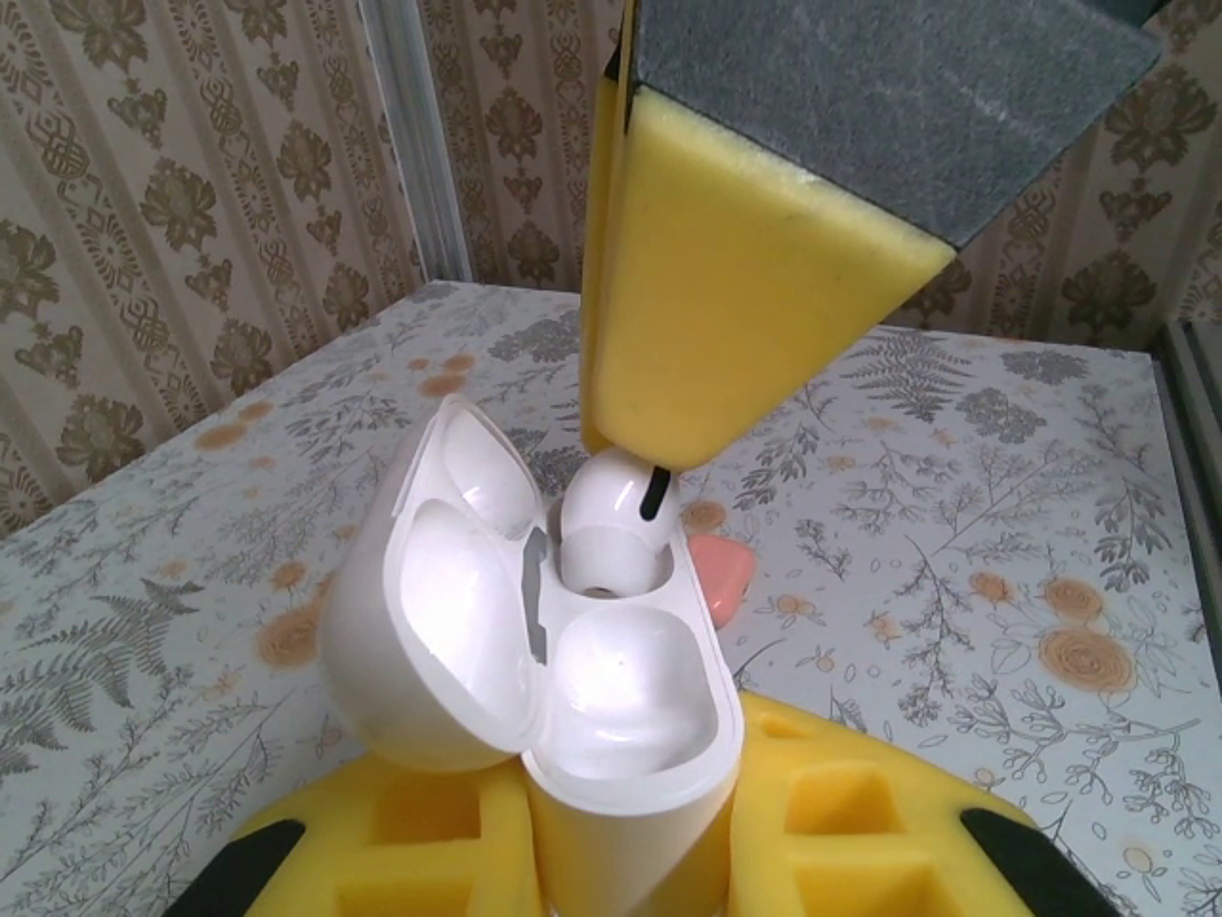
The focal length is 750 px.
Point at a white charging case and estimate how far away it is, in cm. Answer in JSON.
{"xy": [464, 663], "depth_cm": 6.2}
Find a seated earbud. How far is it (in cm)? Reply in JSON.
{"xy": [621, 501], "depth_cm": 9.3}
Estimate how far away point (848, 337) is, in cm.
7.5
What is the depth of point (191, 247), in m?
0.614
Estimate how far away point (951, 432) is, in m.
0.513
